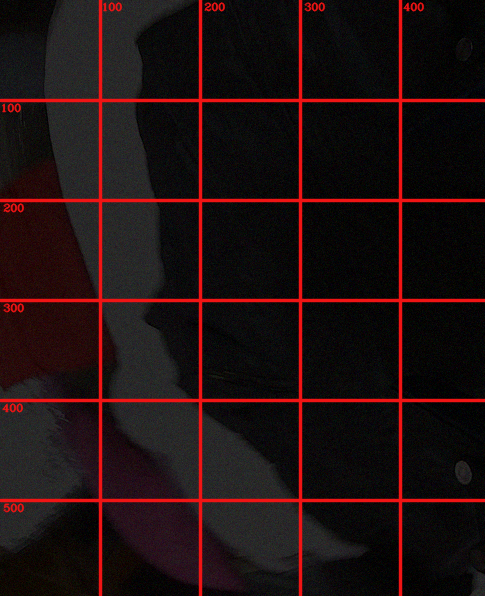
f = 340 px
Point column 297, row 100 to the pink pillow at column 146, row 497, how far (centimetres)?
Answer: About 52.4 cm apart.
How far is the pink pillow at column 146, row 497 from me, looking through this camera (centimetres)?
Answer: Somewhere near 43.6 cm.
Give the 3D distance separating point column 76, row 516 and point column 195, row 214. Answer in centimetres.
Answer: Roughly 99.6 cm in a straight line.
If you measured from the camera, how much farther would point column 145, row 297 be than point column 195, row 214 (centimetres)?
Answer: Around 15.4 cm, I think.
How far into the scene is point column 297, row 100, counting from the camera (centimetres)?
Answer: 12.3 cm, roughly.
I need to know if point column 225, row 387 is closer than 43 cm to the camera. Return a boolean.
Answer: True
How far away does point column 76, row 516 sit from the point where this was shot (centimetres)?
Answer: Depth: 75.3 cm.
